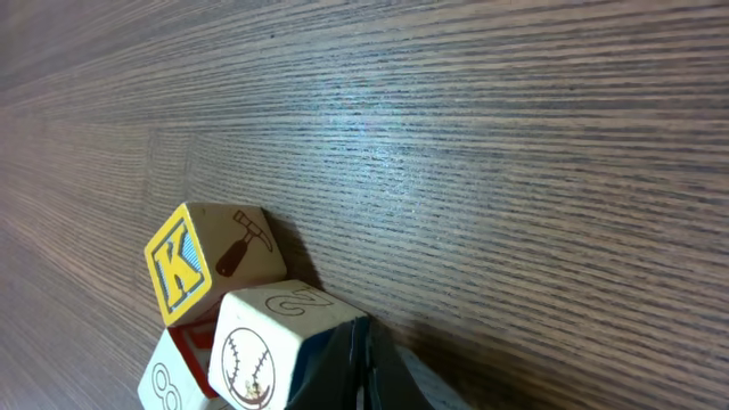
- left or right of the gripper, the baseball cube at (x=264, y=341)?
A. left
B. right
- A
